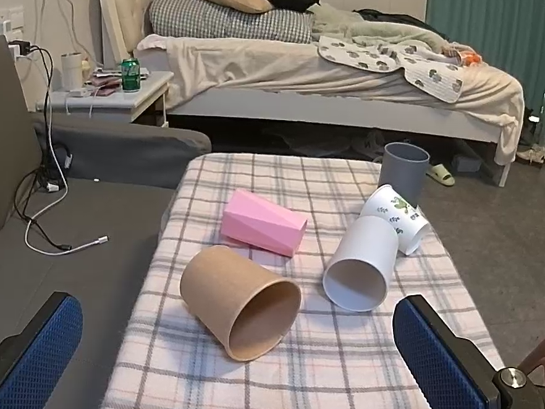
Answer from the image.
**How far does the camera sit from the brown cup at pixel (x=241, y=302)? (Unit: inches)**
That's 11.7 in.

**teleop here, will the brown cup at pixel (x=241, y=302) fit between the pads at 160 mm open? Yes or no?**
Yes.

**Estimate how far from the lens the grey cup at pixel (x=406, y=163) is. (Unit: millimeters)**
Looks like 504 mm.

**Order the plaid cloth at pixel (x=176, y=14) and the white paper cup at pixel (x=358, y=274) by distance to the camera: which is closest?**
The closer one is the white paper cup.

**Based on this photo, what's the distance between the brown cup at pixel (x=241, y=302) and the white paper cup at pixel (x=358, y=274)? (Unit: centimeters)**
I'd say 16.1 cm.

